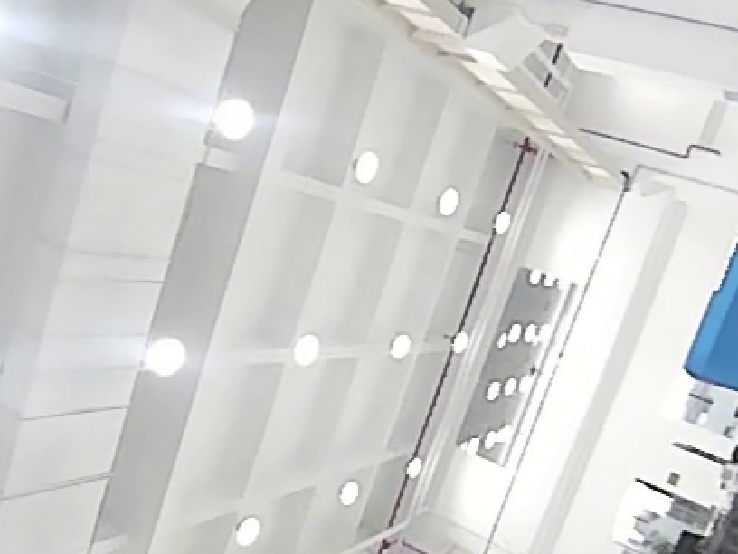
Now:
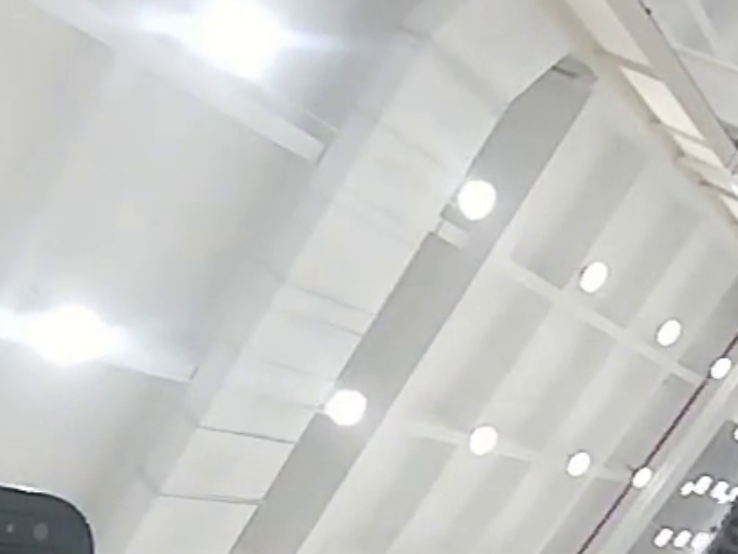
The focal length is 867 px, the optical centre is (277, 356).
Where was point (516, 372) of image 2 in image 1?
[317, 275]
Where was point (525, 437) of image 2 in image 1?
[345, 335]
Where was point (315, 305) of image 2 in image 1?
[103, 262]
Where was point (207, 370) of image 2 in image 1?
[13, 360]
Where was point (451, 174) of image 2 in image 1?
[202, 100]
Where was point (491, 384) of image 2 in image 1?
[297, 294]
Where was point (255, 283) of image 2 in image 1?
[36, 257]
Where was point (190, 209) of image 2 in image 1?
out of view
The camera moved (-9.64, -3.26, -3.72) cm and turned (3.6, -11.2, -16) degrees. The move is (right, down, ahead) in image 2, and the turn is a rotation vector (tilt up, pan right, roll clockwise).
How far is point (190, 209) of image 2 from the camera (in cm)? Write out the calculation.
Same point in image 1: out of view, so can't triangulate
Depth by eye ≈ 413.2 cm
